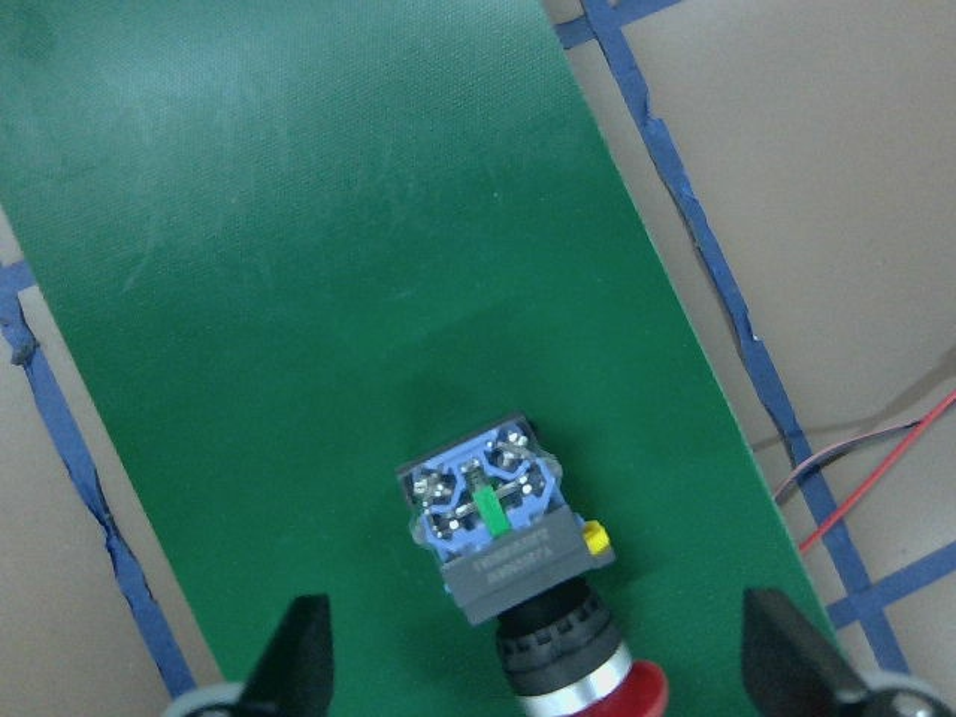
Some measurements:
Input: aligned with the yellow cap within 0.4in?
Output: no
